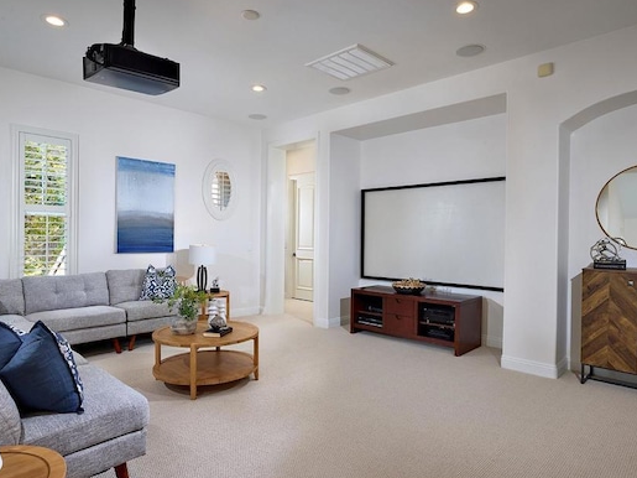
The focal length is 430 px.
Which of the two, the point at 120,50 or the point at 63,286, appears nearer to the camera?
the point at 120,50

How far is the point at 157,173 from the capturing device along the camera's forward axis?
18.8 ft

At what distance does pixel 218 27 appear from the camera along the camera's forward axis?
3.60 m

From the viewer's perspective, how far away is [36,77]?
4.80 metres

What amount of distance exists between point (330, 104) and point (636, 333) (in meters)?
4.14

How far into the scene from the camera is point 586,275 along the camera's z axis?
12.0ft

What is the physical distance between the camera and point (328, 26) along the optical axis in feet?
11.6

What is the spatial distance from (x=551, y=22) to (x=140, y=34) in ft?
11.2

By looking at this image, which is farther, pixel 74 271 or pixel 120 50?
pixel 74 271

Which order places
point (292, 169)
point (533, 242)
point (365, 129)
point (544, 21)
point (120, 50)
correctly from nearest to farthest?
point (120, 50)
point (544, 21)
point (533, 242)
point (365, 129)
point (292, 169)

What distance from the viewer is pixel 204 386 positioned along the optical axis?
3596 millimetres

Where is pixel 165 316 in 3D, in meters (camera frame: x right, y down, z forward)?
(-1.77, 0.90, 4.99)

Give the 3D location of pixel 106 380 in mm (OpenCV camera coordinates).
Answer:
(-1228, 825, 2507)

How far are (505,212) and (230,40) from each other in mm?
3273

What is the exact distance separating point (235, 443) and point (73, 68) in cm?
413

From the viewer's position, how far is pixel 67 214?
16.4 feet

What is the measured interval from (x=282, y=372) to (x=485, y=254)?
8.91 ft

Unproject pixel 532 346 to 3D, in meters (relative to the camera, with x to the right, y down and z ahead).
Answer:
(2.03, 1.01, 3.99)

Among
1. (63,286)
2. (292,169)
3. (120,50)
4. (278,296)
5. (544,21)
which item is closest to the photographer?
(120,50)

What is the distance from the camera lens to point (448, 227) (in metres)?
5.33

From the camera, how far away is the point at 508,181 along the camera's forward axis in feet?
13.8

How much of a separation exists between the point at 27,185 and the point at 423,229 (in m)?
4.64

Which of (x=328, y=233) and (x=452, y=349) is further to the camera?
(x=328, y=233)
